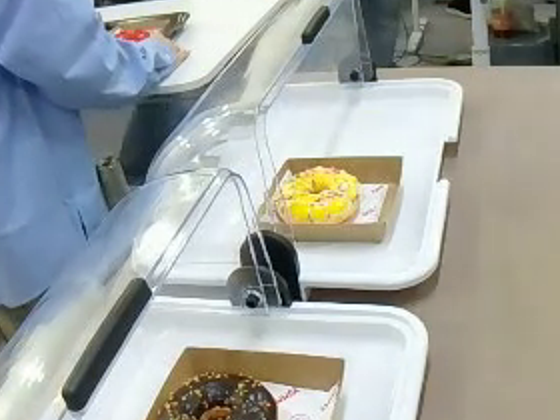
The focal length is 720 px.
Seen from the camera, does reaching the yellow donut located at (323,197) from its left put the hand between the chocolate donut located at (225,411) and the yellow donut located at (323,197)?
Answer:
yes
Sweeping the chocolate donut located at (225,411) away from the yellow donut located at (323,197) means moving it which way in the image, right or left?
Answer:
left
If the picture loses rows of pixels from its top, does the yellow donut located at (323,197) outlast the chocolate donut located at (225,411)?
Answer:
no
